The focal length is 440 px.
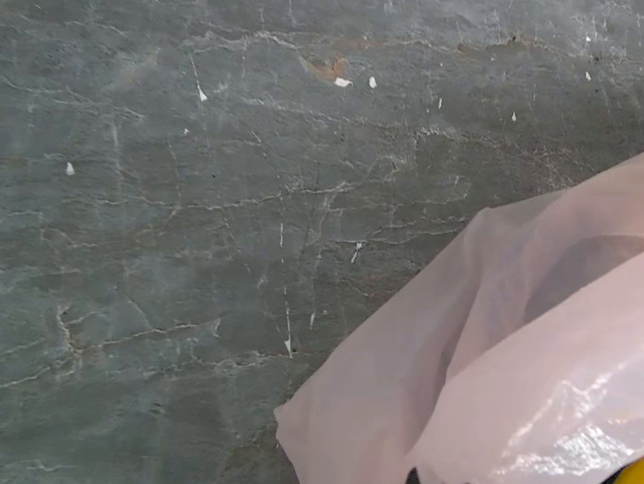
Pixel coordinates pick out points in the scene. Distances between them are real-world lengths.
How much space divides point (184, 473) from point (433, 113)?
6.61 inches

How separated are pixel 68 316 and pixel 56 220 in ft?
0.11

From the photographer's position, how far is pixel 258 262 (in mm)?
186

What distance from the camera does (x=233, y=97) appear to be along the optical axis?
20.5cm

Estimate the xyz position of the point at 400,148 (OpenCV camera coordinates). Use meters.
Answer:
(0.037, -0.040, 0.202)

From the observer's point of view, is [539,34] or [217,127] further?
[539,34]

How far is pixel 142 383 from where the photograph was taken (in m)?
0.17

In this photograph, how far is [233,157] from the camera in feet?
0.65

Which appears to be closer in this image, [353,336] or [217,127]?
[353,336]

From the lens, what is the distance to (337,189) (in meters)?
0.20

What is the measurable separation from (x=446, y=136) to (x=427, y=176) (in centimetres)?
2.3

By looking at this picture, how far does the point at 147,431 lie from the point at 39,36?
0.485 ft

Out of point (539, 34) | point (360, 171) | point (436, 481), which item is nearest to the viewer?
point (436, 481)

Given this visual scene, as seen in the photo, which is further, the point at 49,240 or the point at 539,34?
the point at 539,34

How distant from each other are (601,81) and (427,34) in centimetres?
10.2

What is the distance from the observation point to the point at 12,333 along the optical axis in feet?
0.58

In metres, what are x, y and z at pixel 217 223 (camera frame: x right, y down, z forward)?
(-0.037, -0.007, 0.190)

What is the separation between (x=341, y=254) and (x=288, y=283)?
0.02m

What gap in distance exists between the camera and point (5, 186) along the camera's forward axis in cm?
19.0

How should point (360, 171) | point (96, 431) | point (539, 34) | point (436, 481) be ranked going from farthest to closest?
point (539, 34), point (360, 171), point (96, 431), point (436, 481)

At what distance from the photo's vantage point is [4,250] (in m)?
0.18

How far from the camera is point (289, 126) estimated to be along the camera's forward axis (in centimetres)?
20.2

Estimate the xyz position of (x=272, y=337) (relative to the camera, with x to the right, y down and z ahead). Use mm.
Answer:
(-16, 34, 178)
